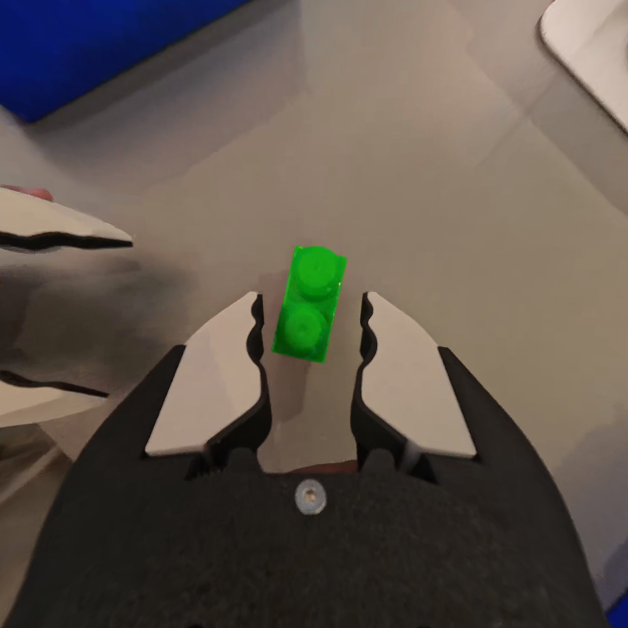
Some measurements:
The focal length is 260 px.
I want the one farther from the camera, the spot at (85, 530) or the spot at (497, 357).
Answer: The spot at (497, 357).
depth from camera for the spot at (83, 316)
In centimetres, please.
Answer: ~20.2 centimeters.
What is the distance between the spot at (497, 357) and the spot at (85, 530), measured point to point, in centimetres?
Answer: ~26.5 centimeters.
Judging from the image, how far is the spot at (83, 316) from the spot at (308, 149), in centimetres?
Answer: ~22.4 centimeters.
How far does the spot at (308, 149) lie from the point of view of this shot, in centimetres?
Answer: ~22.4 centimeters.
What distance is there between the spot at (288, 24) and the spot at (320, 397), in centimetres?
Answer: ~32.1 centimeters.
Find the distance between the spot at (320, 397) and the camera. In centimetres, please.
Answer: ~21.1 centimeters.
